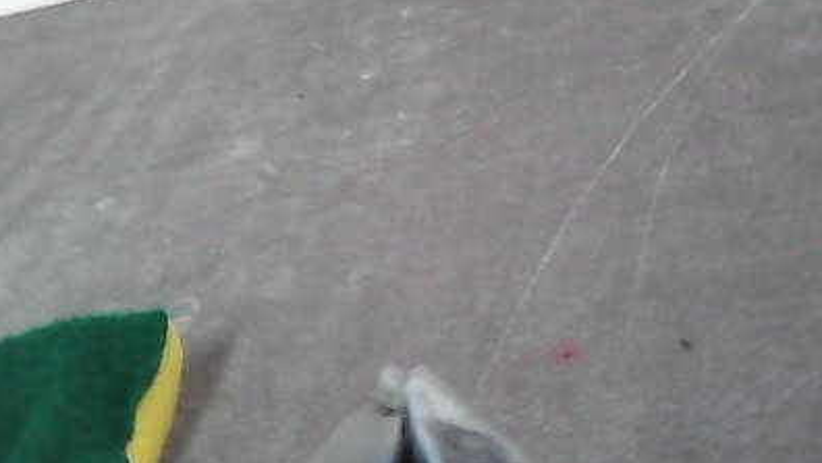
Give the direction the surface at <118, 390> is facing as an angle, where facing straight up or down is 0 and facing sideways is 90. 33°
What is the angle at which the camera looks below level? 34°
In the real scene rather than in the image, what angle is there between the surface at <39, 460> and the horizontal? 14°
